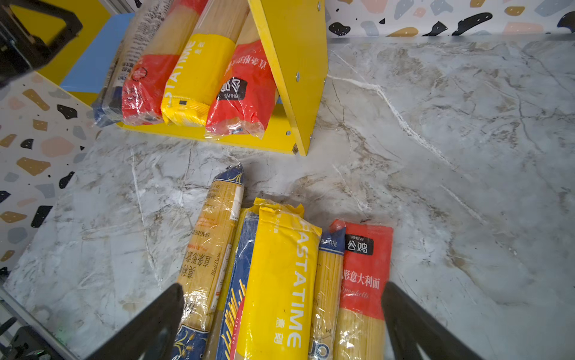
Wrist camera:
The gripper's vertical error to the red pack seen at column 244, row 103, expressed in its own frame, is six centimetres up.
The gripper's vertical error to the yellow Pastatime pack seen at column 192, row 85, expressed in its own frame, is seven centimetres up.
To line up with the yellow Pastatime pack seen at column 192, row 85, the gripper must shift left.
